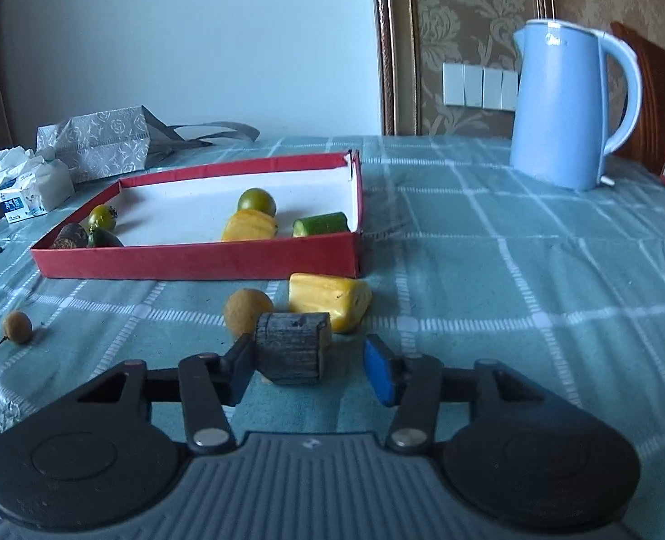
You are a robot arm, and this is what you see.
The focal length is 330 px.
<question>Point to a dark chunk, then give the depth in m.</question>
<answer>293,352, 0.147 meters</answer>
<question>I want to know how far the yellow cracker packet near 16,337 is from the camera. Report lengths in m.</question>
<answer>Not visible</answer>
